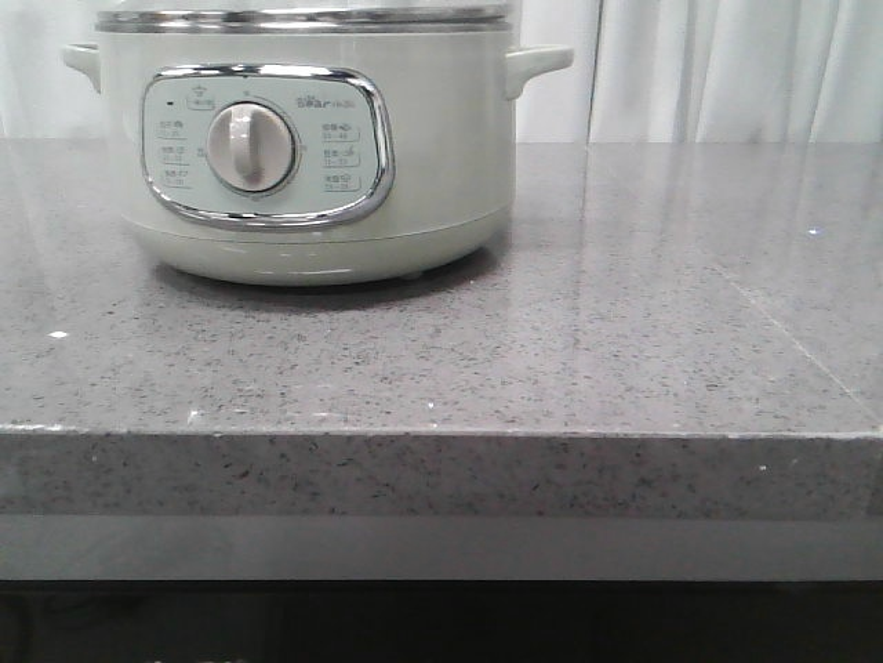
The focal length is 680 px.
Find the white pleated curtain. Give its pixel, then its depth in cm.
(638, 71), 81.1 cm
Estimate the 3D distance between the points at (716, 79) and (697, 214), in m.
0.16
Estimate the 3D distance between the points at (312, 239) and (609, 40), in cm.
60.0
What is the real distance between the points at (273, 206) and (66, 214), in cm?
68.7
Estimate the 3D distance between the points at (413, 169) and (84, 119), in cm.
67.8
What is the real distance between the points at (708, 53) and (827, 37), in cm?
14.6
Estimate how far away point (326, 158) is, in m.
0.31
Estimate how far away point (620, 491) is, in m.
0.26
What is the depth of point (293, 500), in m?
0.26
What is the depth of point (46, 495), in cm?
26.3
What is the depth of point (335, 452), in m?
0.26
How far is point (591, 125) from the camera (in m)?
0.83
